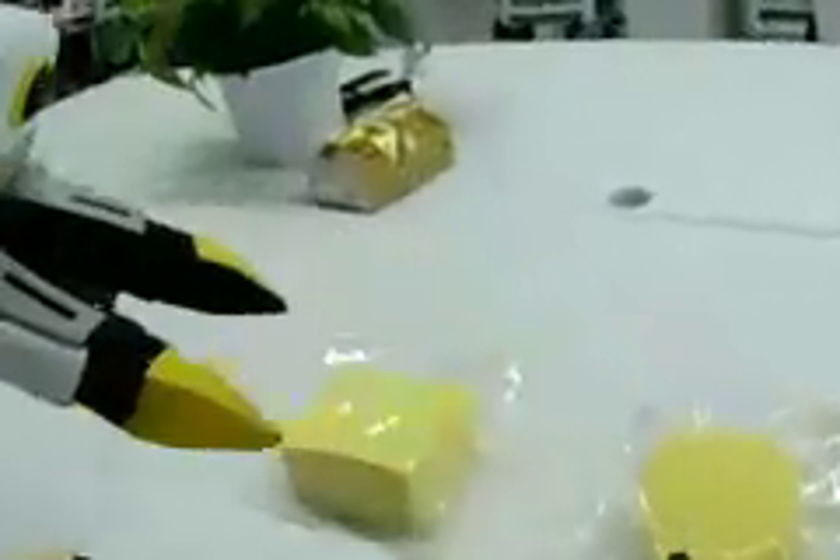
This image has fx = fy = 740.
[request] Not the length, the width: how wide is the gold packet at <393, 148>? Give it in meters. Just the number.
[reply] 0.09
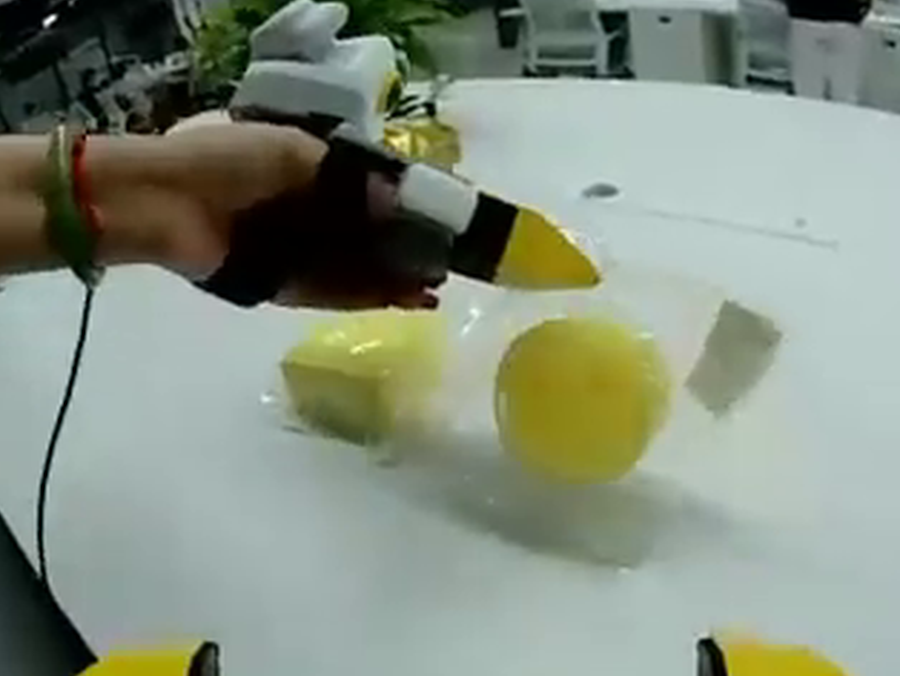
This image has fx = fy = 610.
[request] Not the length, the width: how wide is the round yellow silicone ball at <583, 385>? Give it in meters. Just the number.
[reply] 0.08
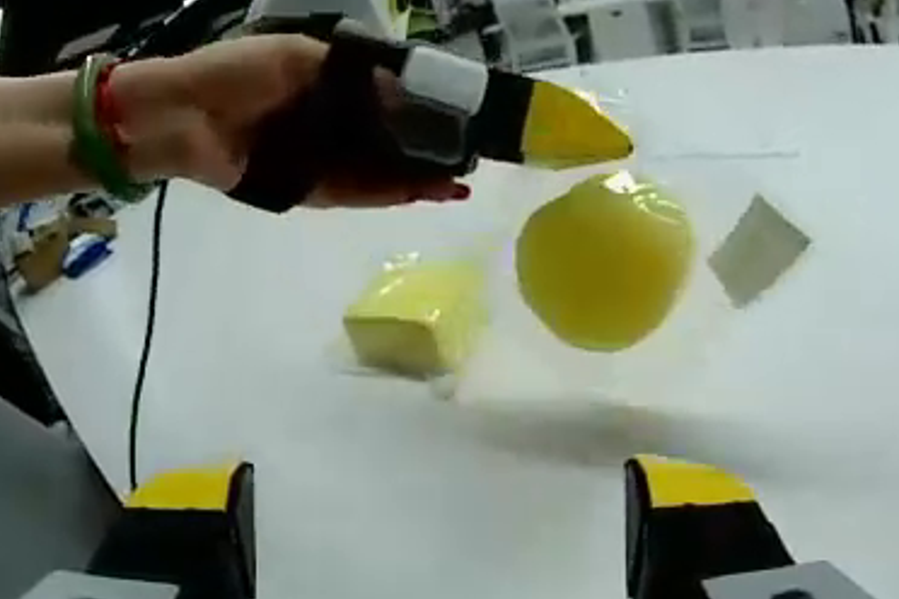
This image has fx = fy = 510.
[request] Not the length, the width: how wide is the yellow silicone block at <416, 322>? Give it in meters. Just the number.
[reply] 0.10
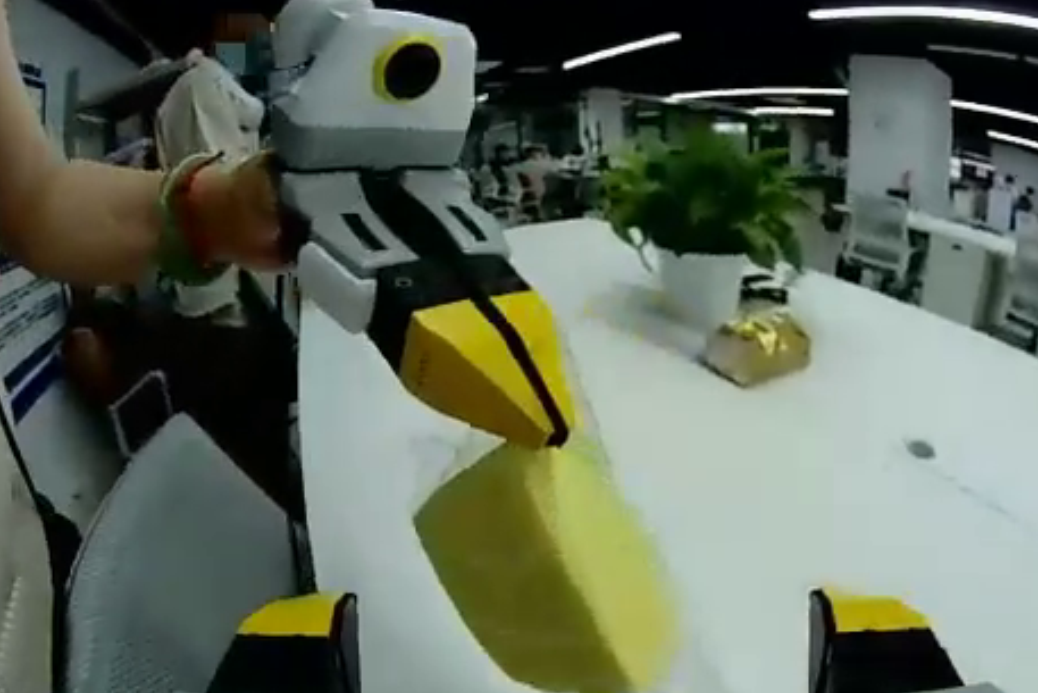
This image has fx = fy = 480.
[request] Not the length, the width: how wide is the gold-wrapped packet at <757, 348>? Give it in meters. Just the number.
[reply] 0.09
